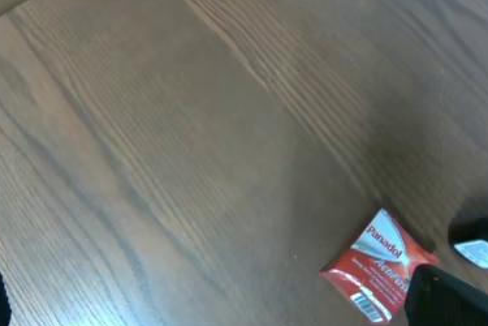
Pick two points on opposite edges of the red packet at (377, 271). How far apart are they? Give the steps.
Actual size ≈ 8.3 cm
Edge pixels: (351, 300), (410, 237)
Size in pixels = √((410 - 351)² + (300 - 237)²) = 86 px
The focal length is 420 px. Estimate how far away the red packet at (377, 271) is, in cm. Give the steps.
Depth = focal length × actual size / size in pixels = 420 × 8.3 / 86 = 40.5 cm
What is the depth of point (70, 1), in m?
0.545
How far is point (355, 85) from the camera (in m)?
0.500
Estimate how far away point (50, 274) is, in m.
0.433
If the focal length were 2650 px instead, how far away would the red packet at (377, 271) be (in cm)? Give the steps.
Depth = focal length × actual size / size in pixels = 2650 × 8.3 / 86 = 255.8 cm
